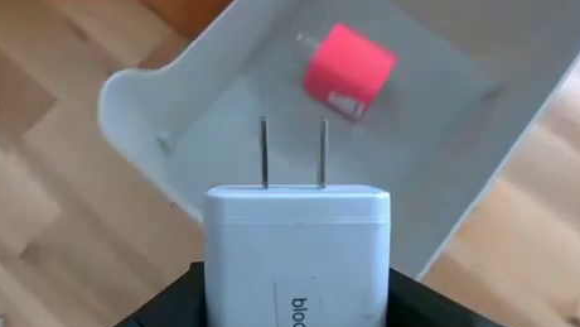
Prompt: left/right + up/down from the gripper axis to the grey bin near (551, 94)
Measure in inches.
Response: Right: 4.3 inches / up: 1.6 inches

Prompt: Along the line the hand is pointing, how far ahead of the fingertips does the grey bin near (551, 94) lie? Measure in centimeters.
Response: 7.2 centimeters

